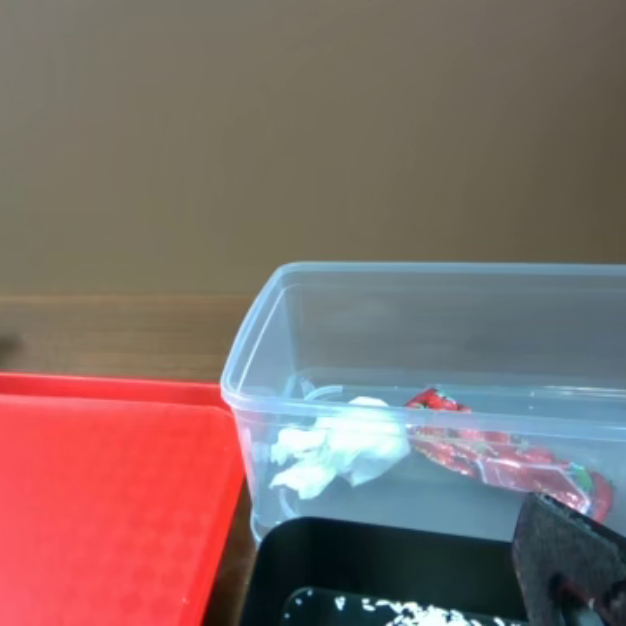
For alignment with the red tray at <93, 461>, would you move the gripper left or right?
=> left
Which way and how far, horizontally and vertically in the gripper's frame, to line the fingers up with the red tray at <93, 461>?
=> 4.2 inches left and 7.4 inches down
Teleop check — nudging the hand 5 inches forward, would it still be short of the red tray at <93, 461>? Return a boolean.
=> true
